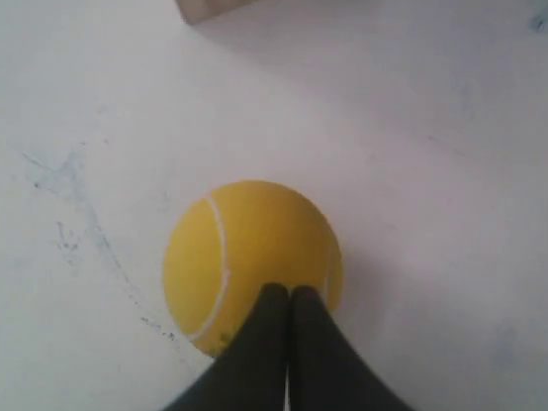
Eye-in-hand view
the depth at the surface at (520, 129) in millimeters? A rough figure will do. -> 199 mm
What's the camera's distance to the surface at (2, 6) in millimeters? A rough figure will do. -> 213 mm
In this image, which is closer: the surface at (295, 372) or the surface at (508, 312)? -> The surface at (295, 372)
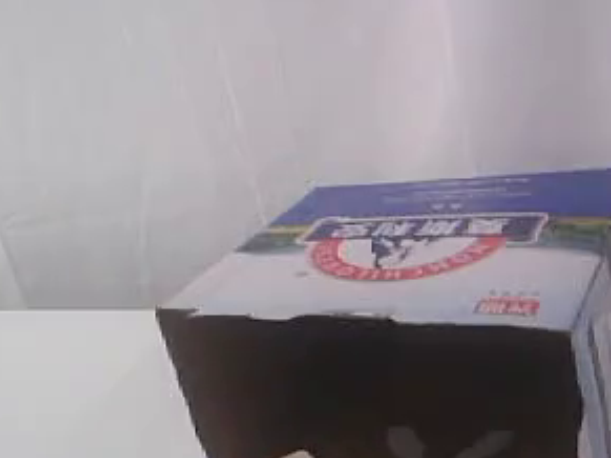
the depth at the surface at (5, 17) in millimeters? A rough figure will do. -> 1002 mm
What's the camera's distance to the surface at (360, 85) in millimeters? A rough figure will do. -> 865 mm
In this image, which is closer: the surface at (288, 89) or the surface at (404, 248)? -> The surface at (404, 248)
